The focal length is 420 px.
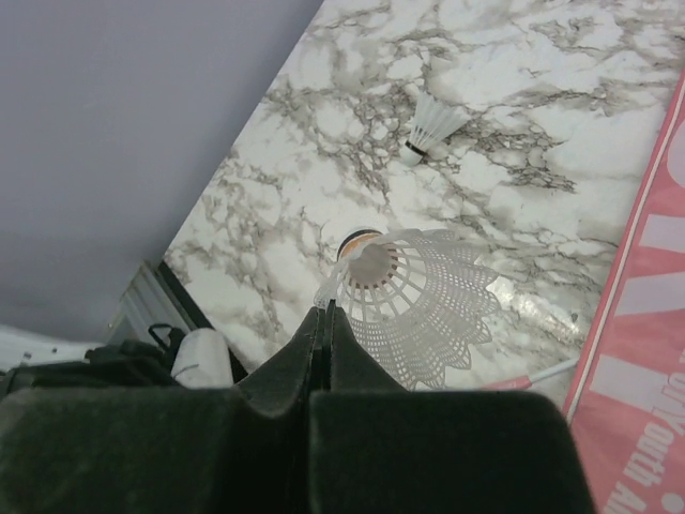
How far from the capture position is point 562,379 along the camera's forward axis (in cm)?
34.7

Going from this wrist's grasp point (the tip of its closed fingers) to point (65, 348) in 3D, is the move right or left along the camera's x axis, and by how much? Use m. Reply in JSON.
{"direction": "left", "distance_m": 0.322}

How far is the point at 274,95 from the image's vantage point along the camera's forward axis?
0.721 metres

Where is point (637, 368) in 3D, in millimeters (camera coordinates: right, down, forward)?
(203, 76, 288)

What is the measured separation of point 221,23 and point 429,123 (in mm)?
429

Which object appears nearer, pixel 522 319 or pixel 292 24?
pixel 522 319

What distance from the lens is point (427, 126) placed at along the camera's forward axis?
466mm

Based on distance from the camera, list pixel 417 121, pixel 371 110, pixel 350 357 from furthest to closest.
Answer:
pixel 371 110 > pixel 417 121 > pixel 350 357

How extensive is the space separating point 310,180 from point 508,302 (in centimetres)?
32.9

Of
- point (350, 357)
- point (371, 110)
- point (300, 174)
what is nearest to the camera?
point (350, 357)

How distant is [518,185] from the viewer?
423mm

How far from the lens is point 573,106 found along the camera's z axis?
41.6 centimetres

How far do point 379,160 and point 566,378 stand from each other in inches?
12.95

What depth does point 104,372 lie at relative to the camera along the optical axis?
0.876ft

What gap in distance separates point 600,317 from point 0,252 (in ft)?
2.588

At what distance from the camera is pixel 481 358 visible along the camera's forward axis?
390mm

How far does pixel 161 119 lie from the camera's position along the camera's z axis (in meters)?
0.687

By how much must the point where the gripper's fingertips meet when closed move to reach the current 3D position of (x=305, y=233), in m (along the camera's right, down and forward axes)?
(-0.048, -0.054, 0.424)

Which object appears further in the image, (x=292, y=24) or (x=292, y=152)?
(x=292, y=24)

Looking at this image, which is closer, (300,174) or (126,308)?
(300,174)

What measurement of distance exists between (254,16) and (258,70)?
84 mm

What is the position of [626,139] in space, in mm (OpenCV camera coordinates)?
(256, -109, 377)

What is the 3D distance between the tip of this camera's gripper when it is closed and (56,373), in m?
0.179

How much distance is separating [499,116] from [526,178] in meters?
0.086

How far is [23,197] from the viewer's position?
61.8 centimetres

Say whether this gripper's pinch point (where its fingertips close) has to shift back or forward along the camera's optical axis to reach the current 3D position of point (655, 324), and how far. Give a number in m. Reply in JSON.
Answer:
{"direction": "forward", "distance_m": 0.141}

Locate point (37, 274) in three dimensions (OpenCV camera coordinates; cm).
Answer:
(-50.4, 2.5, 68.0)
